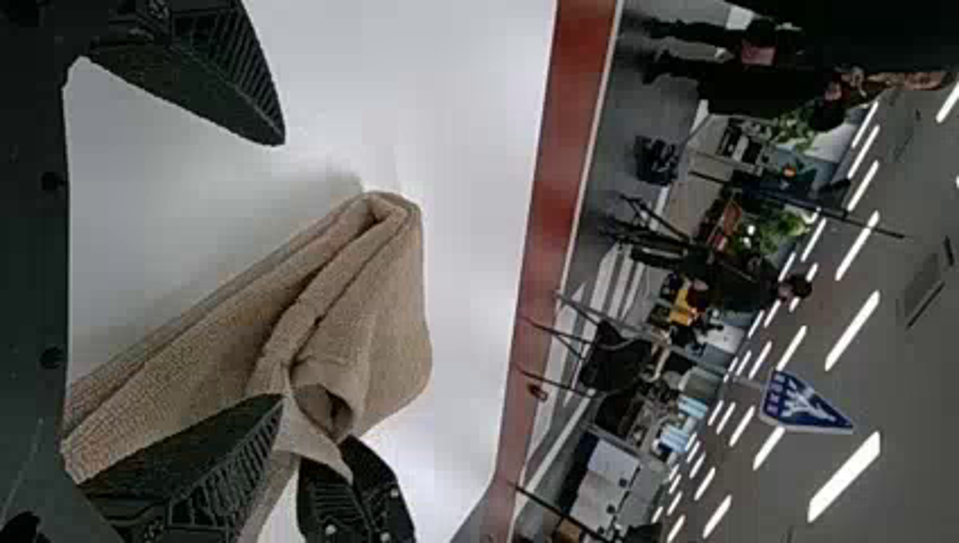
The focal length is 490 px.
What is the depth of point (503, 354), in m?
0.685
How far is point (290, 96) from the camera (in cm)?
24.5
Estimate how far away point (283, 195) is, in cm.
26.6
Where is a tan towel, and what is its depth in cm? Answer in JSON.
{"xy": [308, 333], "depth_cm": 26.6}
